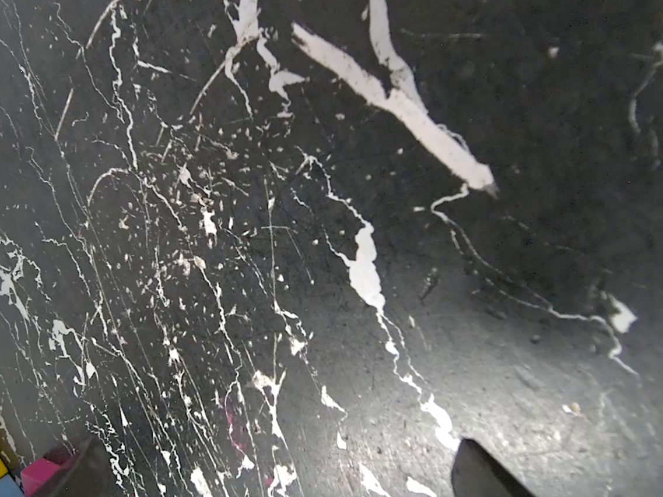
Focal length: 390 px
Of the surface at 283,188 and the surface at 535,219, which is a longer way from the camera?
The surface at 283,188, I'd say.

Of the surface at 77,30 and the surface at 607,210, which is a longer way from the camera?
The surface at 77,30, I'd say.

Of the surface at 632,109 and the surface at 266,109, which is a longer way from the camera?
The surface at 266,109, I'd say.

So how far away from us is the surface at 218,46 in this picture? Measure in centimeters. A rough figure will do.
I'd say 14 cm.

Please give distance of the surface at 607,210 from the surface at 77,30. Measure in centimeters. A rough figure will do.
They're about 21 cm apart.

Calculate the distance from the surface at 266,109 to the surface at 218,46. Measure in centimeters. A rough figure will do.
3 cm

